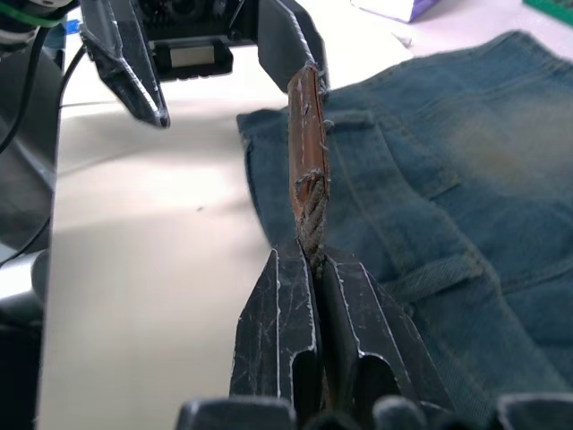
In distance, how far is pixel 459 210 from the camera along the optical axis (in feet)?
0.83

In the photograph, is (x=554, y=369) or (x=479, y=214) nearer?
(x=554, y=369)

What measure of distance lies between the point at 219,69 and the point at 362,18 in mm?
367

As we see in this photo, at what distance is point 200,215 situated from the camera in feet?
0.88

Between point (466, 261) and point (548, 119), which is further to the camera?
point (548, 119)

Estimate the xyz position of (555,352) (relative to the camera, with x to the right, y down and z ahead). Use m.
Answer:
(0.144, 0.074, 0.187)

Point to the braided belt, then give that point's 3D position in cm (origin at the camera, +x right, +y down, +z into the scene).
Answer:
[307, 153], at (0.5, -1.5, 8.7)

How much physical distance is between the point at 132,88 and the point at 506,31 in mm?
474

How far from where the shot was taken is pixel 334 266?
3.09 inches

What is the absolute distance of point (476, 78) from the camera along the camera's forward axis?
360mm

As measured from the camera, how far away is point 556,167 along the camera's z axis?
0.28 meters

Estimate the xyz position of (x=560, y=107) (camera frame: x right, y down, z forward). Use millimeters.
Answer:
(255, -100, 324)

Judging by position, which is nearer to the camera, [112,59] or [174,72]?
[112,59]

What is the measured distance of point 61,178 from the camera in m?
0.30

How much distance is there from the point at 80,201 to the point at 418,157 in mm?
280

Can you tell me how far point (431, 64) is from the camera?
0.38m

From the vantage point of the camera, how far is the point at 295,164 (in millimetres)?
89

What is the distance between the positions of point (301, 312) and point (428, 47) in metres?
0.43
